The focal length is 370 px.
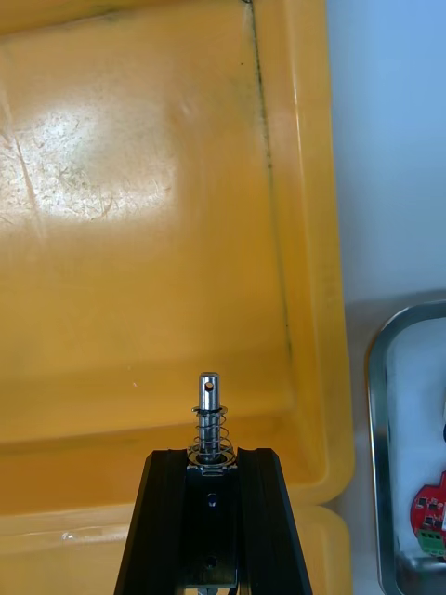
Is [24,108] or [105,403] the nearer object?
[24,108]

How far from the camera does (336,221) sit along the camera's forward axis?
0.167m

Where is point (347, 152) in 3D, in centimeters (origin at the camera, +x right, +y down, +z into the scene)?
(8.2, -8.3, 22.3)

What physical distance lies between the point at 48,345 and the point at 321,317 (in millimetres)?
191

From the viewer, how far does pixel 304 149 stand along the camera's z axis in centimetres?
16.0

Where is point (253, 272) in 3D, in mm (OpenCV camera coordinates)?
(26, -10, 242)

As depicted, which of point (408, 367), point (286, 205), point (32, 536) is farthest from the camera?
point (408, 367)

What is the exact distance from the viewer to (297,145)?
0.533 ft

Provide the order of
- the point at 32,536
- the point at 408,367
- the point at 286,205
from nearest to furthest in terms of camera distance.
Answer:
the point at 286,205 → the point at 32,536 → the point at 408,367

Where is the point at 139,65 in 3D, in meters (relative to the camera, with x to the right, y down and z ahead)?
(-0.043, -0.130, 0.211)

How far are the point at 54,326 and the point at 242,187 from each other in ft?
0.526

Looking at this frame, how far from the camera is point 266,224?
233 mm

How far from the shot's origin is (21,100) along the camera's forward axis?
217 millimetres

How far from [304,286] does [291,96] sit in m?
0.090

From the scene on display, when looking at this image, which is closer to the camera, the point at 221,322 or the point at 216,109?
the point at 216,109

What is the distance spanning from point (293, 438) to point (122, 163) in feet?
0.690

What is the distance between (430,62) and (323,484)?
25.0 cm

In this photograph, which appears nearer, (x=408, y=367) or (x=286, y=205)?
(x=286, y=205)

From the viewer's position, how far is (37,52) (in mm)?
210

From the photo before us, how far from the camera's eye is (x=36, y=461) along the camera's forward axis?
0.876ft

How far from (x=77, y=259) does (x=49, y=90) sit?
103mm

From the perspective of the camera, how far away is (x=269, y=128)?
0.215 meters

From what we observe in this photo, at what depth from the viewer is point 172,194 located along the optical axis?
0.755ft
